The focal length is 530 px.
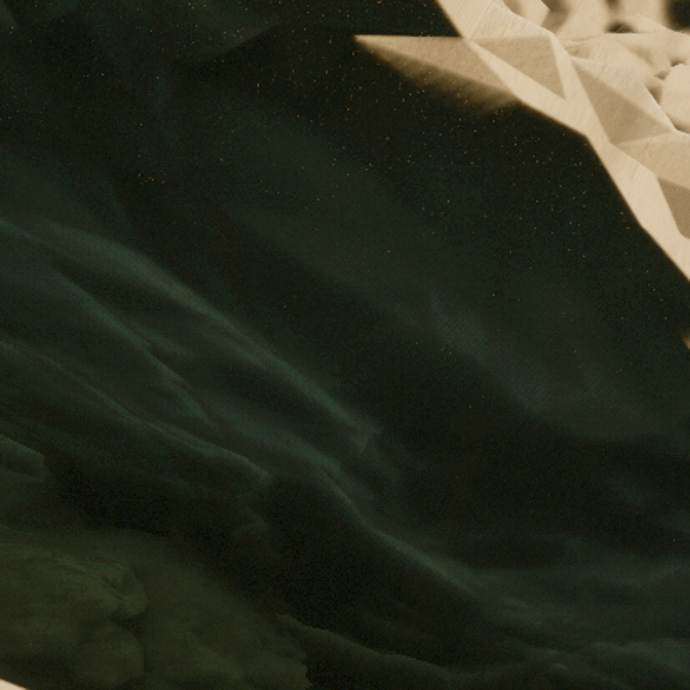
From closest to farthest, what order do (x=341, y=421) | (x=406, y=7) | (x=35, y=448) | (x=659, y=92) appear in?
(x=406, y=7), (x=659, y=92), (x=341, y=421), (x=35, y=448)

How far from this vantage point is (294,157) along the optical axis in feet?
10.9

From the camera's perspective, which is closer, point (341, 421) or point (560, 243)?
point (560, 243)

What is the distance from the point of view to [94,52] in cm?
322

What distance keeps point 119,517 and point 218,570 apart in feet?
10.1

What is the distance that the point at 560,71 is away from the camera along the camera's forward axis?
301 cm

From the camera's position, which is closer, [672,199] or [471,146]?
[471,146]

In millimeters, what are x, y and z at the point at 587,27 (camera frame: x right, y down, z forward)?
(3011, -3944, 6133)

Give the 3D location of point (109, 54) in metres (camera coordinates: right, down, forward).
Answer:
(-1.32, -1.67, 3.22)

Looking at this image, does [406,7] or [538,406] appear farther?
[538,406]

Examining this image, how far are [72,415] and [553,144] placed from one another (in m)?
8.69

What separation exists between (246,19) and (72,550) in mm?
8913

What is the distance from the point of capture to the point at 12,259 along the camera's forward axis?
5226 millimetres

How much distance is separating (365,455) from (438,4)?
5.04 meters

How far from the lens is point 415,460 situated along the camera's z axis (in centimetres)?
569

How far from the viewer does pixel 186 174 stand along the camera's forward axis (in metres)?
3.62

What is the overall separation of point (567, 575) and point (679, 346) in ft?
11.7

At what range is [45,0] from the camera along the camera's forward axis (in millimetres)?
3265

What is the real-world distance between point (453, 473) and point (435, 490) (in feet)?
0.98

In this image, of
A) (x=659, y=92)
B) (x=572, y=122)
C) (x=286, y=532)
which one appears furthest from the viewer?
(x=286, y=532)

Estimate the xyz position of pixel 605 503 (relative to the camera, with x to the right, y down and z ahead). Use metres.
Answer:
(2.65, 1.61, 5.16)

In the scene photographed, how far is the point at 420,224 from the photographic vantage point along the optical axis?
357 cm

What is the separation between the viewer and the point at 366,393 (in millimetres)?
5377
